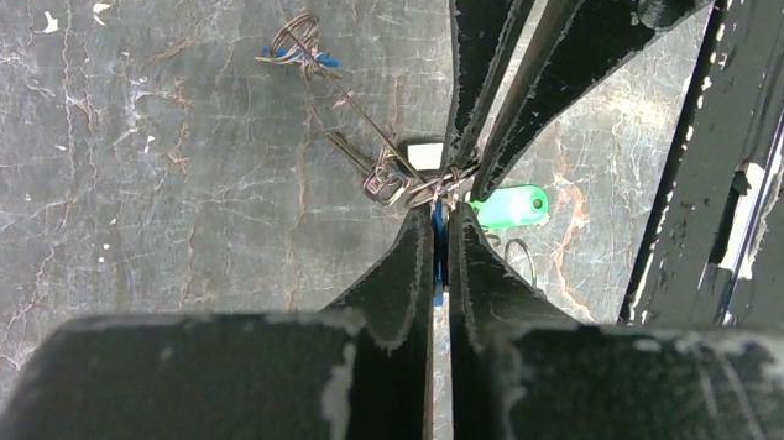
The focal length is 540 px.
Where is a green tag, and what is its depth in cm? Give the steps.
Location: (516, 205)
Opposite edges: (507, 187), (512, 226)
Span in pixels = √((512 − 507)² + (226 − 187)²) = 39 px
Actual span ≈ 2.3 cm
Distance from the camera = focal length × actual span / span in pixels = 540 × 2.3 / 39 = 31.8 cm
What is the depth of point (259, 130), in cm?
29.0
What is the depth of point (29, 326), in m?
0.27
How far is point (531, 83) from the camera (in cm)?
10.5
